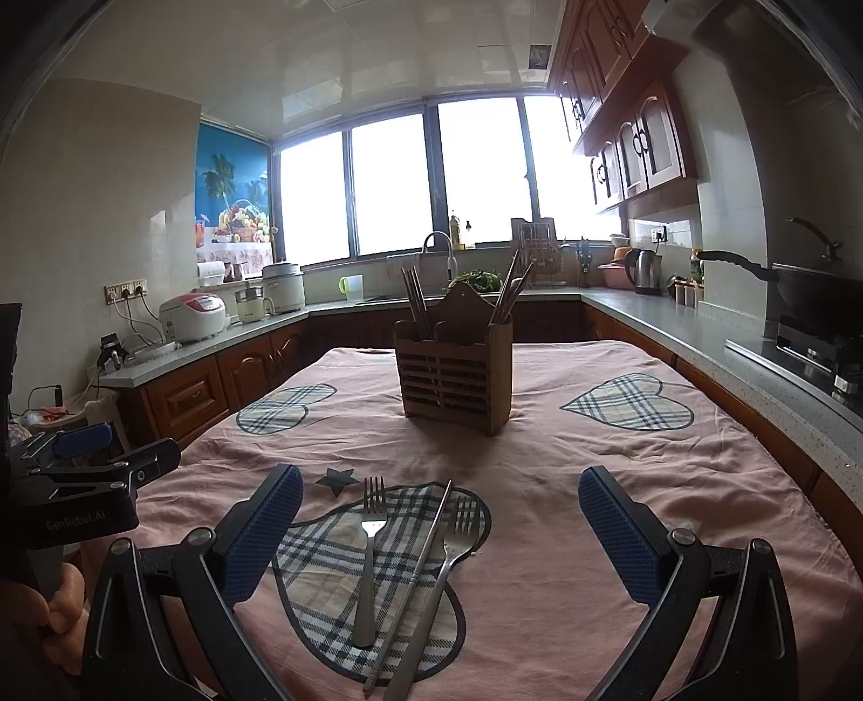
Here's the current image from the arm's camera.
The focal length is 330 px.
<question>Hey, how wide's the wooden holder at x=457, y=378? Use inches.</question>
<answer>Approximately 6.2in.</answer>
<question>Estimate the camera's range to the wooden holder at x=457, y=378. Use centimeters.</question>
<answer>Approximately 41.7cm.</answer>
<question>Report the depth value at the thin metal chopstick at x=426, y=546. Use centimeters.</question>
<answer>Approximately 24.1cm.</answer>
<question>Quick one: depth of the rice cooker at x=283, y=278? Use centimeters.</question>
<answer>Approximately 175.9cm.</answer>
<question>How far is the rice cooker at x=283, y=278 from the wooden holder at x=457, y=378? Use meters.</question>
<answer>Approximately 1.727m.</answer>
